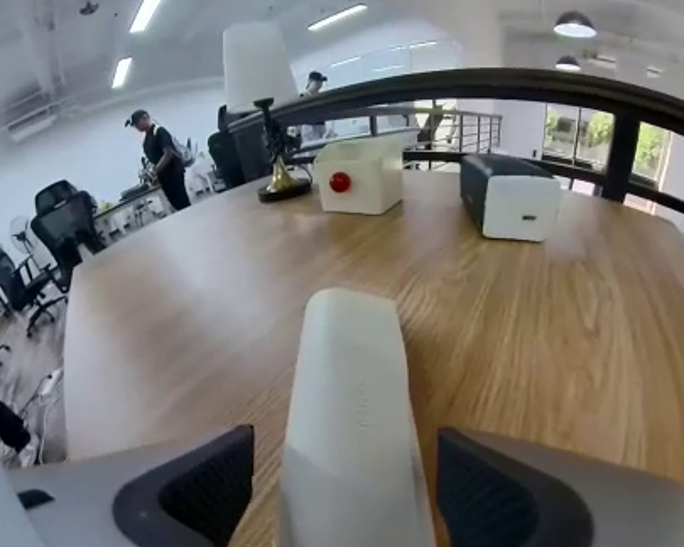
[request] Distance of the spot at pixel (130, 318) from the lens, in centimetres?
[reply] around 24.4cm
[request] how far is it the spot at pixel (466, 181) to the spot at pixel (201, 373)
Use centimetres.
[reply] around 40.1cm
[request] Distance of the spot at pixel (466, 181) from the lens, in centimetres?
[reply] around 35.0cm
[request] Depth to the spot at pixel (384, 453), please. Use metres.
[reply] around 0.078m
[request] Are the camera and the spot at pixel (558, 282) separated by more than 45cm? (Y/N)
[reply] N
